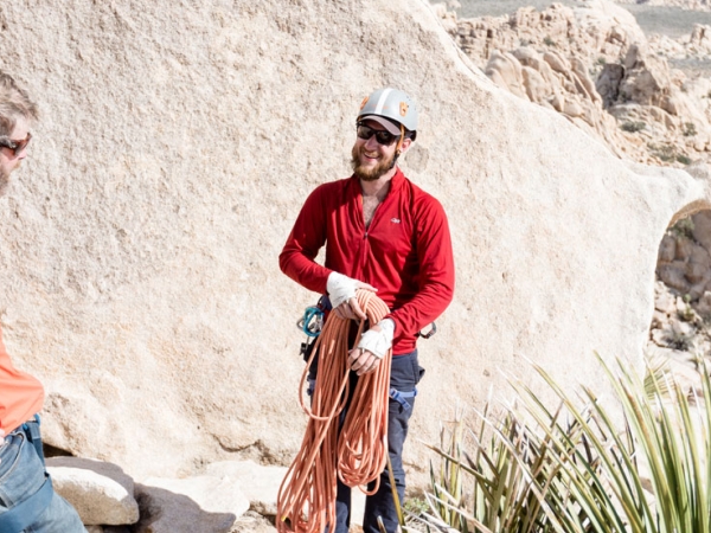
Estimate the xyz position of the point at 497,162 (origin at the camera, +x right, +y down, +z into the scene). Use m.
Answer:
(0.65, -0.48, 3.89)

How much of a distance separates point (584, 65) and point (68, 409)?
16464mm

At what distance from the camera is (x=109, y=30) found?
3657 mm

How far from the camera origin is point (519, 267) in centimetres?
389

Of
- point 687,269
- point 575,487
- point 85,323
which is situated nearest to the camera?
point 575,487

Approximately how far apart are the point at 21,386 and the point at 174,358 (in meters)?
1.92

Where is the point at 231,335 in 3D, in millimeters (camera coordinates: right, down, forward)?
(-554, 310, 3705)

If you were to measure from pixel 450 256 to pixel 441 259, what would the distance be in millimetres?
65

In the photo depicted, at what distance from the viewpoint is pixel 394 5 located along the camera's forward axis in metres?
3.81

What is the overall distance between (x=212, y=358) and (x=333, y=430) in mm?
1137

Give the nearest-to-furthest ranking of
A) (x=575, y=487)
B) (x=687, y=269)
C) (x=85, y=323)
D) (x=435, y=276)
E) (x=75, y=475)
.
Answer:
1. (x=575, y=487)
2. (x=435, y=276)
3. (x=75, y=475)
4. (x=85, y=323)
5. (x=687, y=269)

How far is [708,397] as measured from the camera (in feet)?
7.59

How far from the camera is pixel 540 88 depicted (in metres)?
15.5

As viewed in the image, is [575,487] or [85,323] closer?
[575,487]

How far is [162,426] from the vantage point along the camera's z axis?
11.9 feet

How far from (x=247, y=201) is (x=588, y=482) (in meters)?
1.99

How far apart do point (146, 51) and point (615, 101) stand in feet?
60.3

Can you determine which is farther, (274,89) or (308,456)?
(274,89)

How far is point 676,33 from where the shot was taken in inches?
1618

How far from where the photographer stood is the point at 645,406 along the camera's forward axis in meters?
2.37

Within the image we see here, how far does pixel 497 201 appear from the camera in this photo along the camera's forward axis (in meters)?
3.88

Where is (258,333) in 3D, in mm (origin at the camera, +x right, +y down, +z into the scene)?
(-434, 301, 3733)

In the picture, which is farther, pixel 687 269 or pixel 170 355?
pixel 687 269
